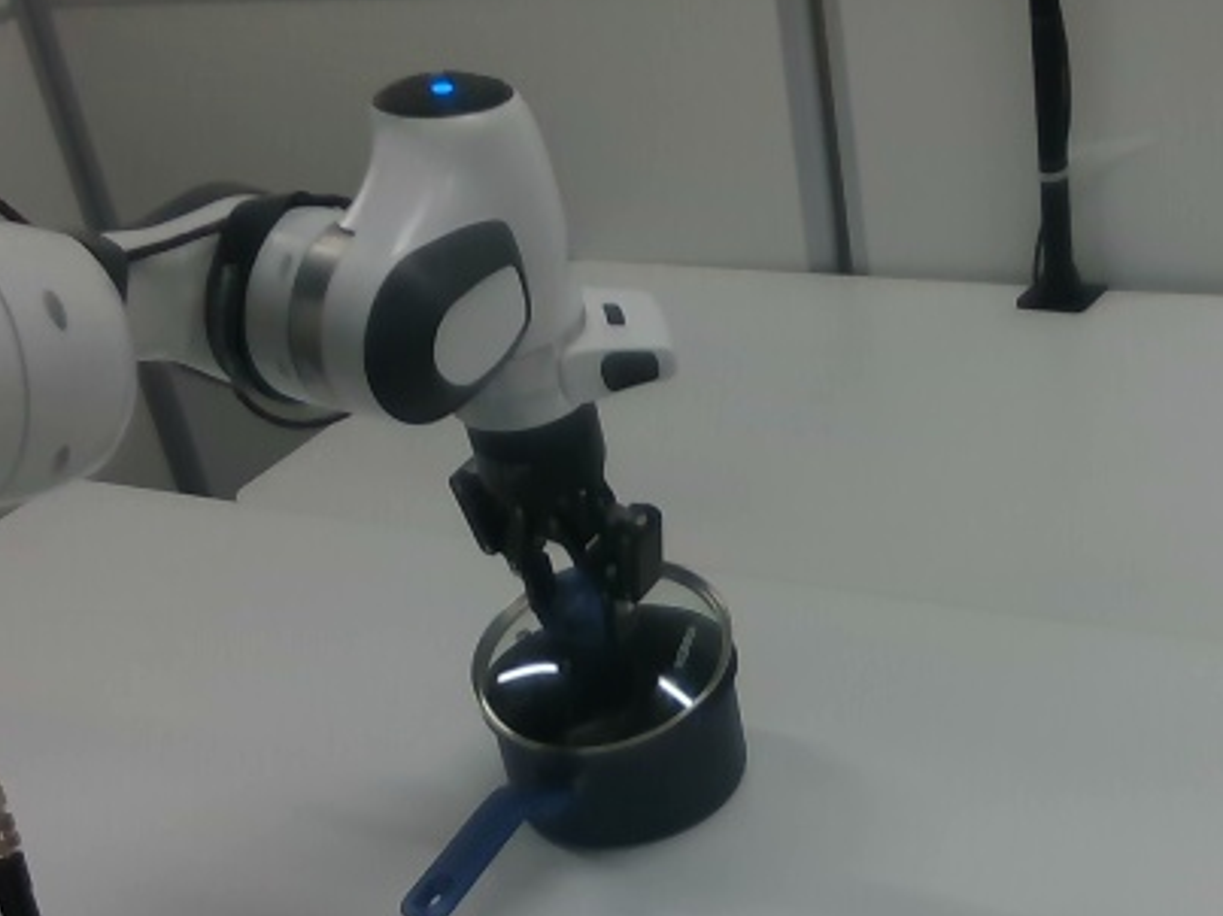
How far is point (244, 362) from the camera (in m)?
0.907
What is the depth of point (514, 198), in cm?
91.9
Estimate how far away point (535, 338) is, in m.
0.971
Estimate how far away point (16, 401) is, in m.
0.663
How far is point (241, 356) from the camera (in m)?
0.904
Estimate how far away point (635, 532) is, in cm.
105.7
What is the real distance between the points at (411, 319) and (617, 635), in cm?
31.1
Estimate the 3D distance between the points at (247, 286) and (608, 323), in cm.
20.2
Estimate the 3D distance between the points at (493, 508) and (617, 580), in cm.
9.6
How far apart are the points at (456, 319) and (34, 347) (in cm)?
24.9
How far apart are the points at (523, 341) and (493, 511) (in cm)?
18.4
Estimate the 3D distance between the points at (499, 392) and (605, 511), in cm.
10.9
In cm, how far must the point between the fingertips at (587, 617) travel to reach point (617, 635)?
3.5
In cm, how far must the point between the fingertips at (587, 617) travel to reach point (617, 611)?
4.3
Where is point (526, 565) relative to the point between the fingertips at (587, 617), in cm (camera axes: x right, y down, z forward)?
-3.6, -3.1, -1.7
